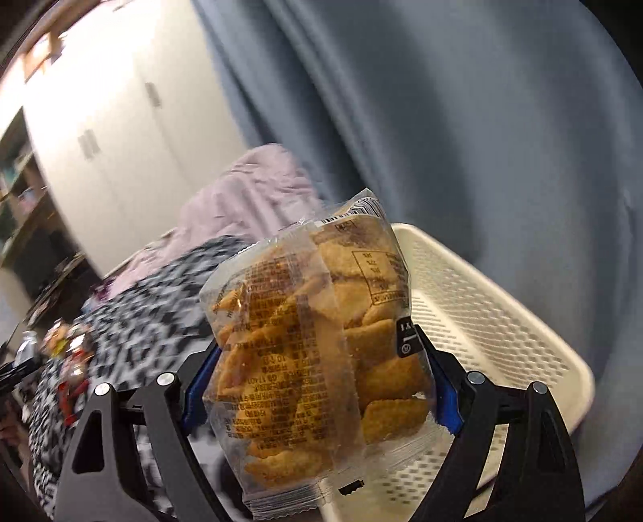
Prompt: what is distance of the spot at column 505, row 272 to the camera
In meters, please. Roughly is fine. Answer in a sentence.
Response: The spot at column 505, row 272 has a depth from the camera of 0.21 meters.

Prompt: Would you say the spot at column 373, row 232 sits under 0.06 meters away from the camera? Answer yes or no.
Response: no

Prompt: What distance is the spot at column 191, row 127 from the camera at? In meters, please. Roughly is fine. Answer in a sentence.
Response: Measured from the camera, the spot at column 191, row 127 is 1.02 meters away.

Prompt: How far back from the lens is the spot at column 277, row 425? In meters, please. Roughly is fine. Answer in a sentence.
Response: Measured from the camera, the spot at column 277, row 425 is 0.06 meters away.

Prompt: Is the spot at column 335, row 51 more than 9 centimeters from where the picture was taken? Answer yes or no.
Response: yes

